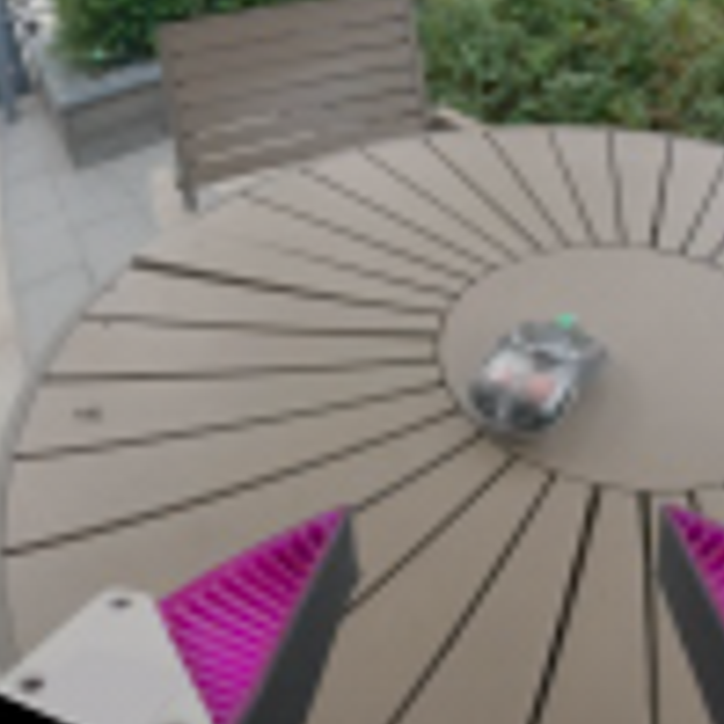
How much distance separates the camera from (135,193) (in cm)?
264.7

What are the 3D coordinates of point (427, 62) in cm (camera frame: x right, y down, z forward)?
(24.1, -127.4, 252.1)

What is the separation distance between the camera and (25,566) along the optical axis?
11.88 inches

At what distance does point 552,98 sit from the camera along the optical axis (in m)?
2.244

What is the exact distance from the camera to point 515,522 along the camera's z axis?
30.1 centimetres

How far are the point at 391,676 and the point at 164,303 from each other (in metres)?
0.331

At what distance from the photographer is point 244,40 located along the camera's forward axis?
103.6cm

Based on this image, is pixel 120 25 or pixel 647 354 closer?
pixel 647 354

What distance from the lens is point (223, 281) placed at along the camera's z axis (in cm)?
49.6

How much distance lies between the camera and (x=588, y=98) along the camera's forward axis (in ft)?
6.850

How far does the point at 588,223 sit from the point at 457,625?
380mm

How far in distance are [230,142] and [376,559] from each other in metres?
0.948

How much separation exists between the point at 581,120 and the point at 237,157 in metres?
1.550

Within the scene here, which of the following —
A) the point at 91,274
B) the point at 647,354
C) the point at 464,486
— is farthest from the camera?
the point at 91,274

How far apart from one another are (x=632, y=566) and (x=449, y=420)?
134 mm

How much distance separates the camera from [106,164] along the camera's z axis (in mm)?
2972

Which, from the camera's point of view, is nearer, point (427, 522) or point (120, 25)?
point (427, 522)

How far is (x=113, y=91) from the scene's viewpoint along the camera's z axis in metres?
2.881

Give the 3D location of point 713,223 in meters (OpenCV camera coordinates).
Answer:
(0.308, -0.120, 0.497)

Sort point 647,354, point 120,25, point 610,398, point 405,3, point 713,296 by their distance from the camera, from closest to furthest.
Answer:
point 610,398 → point 647,354 → point 713,296 → point 405,3 → point 120,25

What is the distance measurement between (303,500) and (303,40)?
38.75 inches

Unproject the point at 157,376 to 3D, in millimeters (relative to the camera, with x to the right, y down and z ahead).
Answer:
(-139, 13, 415)

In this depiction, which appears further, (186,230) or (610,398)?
(186,230)
